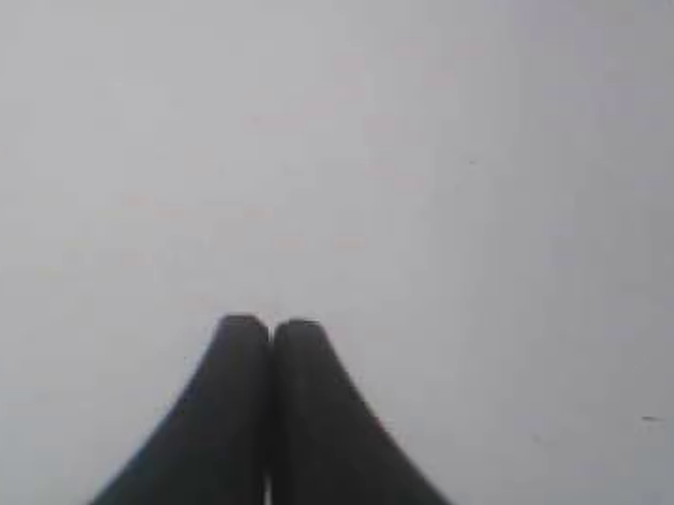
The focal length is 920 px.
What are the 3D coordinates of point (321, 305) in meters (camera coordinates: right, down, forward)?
(-0.006, 0.020, 0.356)

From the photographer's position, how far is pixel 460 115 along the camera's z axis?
1.510 feet

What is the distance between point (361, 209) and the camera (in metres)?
0.400

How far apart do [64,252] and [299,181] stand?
0.351 feet

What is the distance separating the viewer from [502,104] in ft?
1.545

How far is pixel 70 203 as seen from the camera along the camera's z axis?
15.14 inches

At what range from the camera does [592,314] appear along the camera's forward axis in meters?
0.367

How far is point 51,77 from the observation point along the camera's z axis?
45.1 centimetres

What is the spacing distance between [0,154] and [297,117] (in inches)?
5.50

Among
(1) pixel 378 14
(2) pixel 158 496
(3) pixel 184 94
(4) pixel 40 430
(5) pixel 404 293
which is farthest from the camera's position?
(1) pixel 378 14

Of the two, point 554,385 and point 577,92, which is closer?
point 554,385

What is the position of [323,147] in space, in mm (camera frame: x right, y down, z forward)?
(-6, -49, 430)

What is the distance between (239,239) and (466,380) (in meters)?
0.107

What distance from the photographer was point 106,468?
0.293m

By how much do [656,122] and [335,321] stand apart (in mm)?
220

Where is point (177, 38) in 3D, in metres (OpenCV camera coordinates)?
(-0.087, -0.116, 0.491)

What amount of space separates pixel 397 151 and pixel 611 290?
0.374 ft

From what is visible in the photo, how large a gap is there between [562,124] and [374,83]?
9.5 centimetres

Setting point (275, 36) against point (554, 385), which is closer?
point (554, 385)

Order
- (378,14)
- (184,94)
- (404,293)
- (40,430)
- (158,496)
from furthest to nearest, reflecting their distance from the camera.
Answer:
(378,14) → (184,94) → (404,293) → (40,430) → (158,496)

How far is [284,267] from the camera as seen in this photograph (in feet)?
1.208

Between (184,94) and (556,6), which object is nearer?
(184,94)

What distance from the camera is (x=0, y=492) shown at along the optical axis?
286mm
